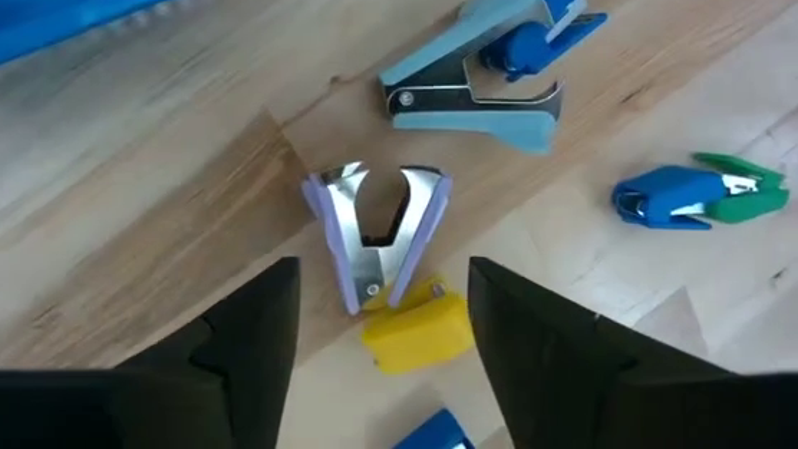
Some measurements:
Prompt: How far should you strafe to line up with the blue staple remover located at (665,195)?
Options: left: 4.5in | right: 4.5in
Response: right: 4.5in

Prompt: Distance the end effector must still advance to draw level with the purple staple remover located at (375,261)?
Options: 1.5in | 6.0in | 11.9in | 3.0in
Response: 1.5in

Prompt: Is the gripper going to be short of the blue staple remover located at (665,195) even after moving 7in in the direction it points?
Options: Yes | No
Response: No

